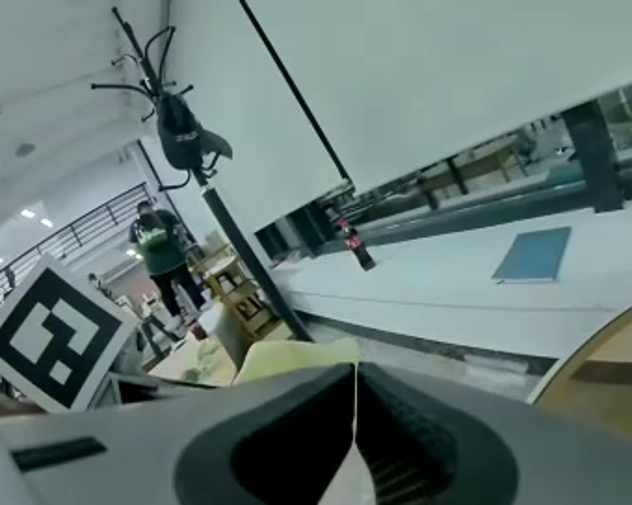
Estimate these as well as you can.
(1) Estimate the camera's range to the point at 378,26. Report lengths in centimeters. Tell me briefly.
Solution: 63.5 cm, roughly.
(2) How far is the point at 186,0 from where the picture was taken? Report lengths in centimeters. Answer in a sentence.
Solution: That's 133.8 cm.
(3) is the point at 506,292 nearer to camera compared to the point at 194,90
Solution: yes
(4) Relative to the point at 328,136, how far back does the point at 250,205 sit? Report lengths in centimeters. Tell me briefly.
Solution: Looks like 121.0 cm.
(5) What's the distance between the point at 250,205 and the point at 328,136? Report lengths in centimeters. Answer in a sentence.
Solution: That's roughly 134.7 cm.
